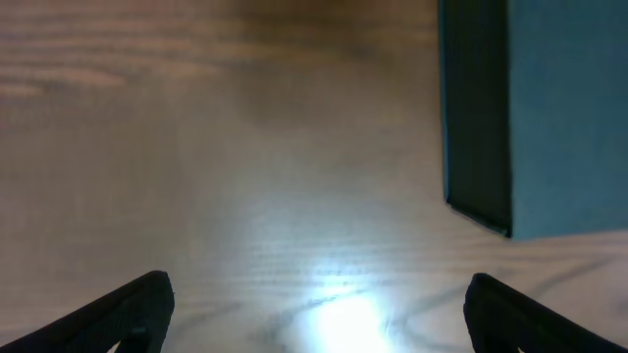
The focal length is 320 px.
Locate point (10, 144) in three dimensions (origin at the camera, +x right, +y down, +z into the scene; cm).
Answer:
(-22.8, -2.4, 23.5)

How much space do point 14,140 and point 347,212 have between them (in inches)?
10.04

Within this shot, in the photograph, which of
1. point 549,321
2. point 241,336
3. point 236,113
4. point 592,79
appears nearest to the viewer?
point 549,321

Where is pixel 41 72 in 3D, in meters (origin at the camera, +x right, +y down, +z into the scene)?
(-0.199, -0.076, 0.228)

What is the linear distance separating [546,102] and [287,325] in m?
0.233

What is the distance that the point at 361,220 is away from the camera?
249 millimetres

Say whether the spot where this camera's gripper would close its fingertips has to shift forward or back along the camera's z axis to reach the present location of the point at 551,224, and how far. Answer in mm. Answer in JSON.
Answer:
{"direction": "forward", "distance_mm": 68}

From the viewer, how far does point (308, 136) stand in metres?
0.239

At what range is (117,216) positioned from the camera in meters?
0.244

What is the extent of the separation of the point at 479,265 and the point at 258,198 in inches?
7.28

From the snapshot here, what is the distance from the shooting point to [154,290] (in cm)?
8.9

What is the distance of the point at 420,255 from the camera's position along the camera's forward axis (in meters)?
0.254

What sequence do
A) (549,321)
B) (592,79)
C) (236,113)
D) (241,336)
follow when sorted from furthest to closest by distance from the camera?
(241,336)
(236,113)
(592,79)
(549,321)

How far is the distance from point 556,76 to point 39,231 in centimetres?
35.5

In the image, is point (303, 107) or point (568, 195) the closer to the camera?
point (568, 195)

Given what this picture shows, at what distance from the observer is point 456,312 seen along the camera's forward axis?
262 millimetres

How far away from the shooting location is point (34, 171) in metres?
0.238

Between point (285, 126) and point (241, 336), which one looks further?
point (241, 336)

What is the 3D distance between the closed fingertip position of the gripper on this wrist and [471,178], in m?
0.151

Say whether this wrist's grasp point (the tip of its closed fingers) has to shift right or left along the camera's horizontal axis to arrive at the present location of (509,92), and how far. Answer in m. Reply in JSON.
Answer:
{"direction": "right", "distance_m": 0.095}

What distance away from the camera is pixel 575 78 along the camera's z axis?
15.3 centimetres

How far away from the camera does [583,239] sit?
0.255m

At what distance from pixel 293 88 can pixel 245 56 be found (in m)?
0.041

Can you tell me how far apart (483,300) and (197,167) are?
0.210 metres

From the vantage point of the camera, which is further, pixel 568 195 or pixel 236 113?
pixel 236 113

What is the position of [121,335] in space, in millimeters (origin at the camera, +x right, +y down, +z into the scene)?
(-47, 38, 75)

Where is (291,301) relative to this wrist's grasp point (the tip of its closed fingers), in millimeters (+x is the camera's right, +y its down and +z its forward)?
(-19, 67, 162)
